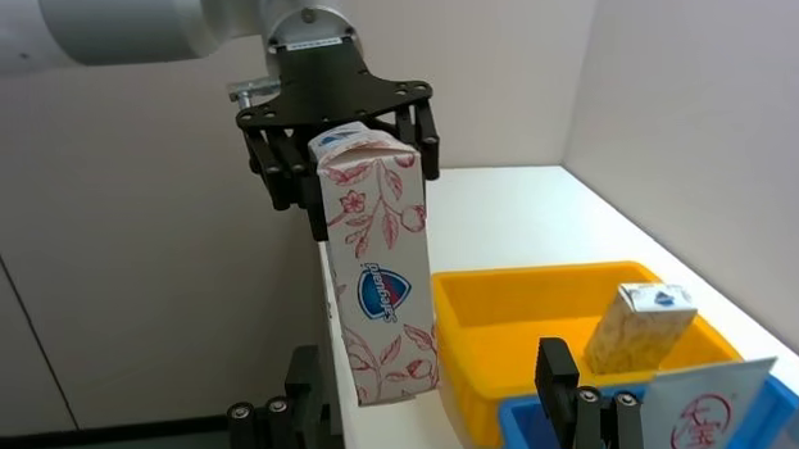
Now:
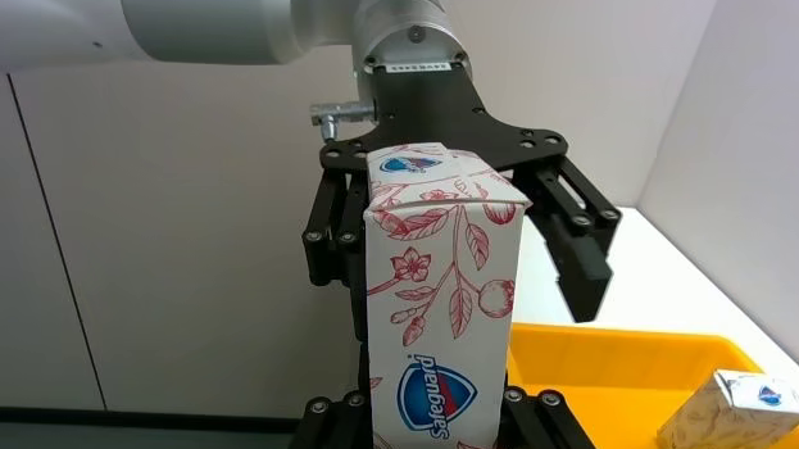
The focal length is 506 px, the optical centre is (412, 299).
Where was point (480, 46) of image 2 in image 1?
[395, 27]
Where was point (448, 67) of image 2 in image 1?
[339, 41]
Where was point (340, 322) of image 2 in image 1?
[300, 309]
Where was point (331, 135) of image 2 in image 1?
[247, 106]
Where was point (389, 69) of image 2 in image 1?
[289, 48]
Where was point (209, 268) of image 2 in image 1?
[163, 272]
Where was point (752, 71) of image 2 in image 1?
[641, 26]
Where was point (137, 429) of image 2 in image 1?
[113, 443]
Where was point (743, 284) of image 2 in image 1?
[658, 219]
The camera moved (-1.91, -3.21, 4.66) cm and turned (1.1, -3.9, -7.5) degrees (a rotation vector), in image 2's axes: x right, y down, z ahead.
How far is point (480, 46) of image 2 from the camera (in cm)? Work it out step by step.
Match in image 1: (395, 27)
Lens distortion: small
Corrected for the turn = (395, 27) rotated by (-1.1, 3.9, 7.5) degrees = (464, 41)
Shift in x = 464 - 480 = -16 px
Pixels from centre = 464 - 412 = 52 px
Depth = (focal length · move right - pixels from centre · move ahead) / shift = (506 · (-1.91) - 52 · 4.66) / (-16) = (-966.46 - 242.32) / (-16) = -1208.78 / (-16) = 75.5 cm
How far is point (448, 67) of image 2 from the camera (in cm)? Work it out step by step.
Match in image 1: (339, 41)
Lens distortion: small
Corrected for the turn = (339, 41) rotated by (-1.1, 3.9, 7.5) degrees = (407, 49)
Shift in x = 407 - 448 = -41 px
Pixels from centre = 407 - 412 = -5 px
Depth = (focal length · move right - pixels from centre · move ahead) / shift = (506 · (-1.91) - (-5) · 4.66) / (-41) = (-966.46 - (-23.3)) / (-41) = -943.16 / (-41) = 23.0 cm
